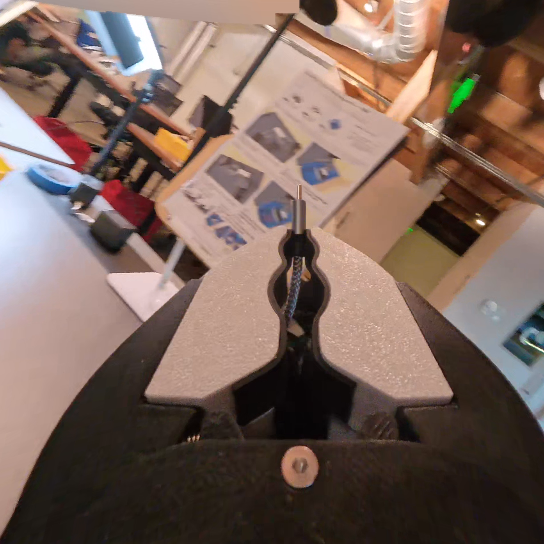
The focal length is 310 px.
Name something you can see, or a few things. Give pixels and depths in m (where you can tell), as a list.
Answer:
- small black box (111,232): 0.725 m
- braided usb cable (293,285)
- blue tape roll (50,178): 0.779 m

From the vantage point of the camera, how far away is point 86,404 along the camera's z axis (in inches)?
2.67

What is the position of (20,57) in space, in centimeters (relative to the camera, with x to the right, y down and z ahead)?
(-277.6, -240.8, 360.4)

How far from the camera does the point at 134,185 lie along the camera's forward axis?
8.721ft

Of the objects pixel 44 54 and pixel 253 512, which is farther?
pixel 44 54

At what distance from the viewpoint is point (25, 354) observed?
41.8cm

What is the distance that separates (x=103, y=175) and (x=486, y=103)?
13.803 feet

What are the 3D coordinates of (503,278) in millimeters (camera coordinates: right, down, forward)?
(3108, 78, 3952)

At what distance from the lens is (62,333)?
1.571 ft

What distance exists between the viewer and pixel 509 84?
3.10m

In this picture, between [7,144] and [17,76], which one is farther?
[17,76]

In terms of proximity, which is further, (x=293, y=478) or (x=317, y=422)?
(x=317, y=422)

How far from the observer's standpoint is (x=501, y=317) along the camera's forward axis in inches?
156.35

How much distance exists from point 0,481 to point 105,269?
0.41m

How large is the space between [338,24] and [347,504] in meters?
4.00

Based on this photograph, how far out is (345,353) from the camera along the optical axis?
7.4cm

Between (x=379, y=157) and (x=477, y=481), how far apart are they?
0.60 m

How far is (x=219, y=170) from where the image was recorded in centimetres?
64.7
